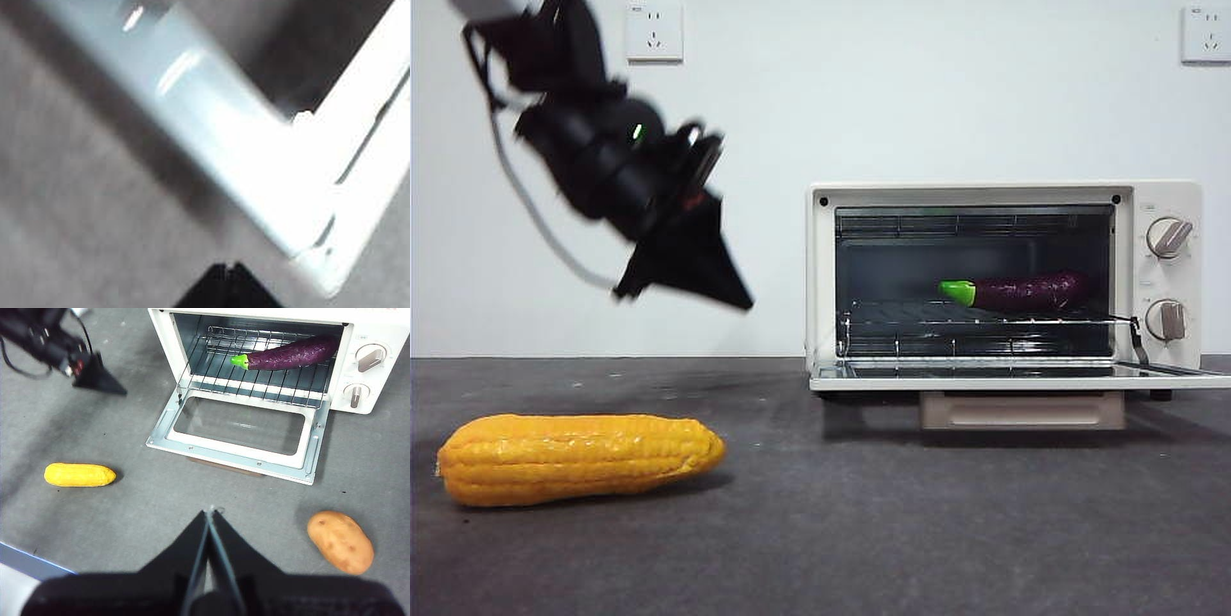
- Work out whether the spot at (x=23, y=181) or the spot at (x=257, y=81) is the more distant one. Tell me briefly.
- The spot at (x=257, y=81) lies farther out.
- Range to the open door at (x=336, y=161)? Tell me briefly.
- Close to 22.9 cm.
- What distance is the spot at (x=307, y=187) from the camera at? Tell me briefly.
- Depth: 21.8 cm.
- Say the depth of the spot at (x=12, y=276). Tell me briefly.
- I'd say 20.9 cm.
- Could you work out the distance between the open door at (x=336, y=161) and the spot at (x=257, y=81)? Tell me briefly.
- Somewhere around 6.1 cm.
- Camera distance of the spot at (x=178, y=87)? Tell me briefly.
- Roughly 20.1 cm.
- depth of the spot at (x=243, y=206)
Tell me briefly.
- The spot at (x=243, y=206) sits about 20.6 cm away.
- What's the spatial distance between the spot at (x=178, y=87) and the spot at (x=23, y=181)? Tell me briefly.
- 5.8 cm
